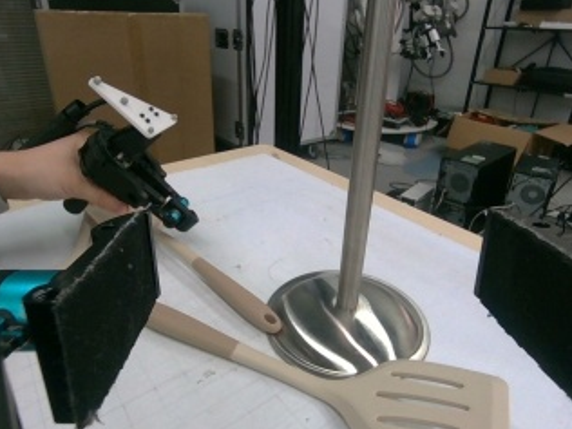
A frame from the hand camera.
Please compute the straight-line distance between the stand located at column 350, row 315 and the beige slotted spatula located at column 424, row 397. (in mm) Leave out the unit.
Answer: 106
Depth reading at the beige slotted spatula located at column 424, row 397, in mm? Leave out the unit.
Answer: 258
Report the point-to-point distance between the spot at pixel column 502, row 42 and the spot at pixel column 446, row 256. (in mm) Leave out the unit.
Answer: 3210
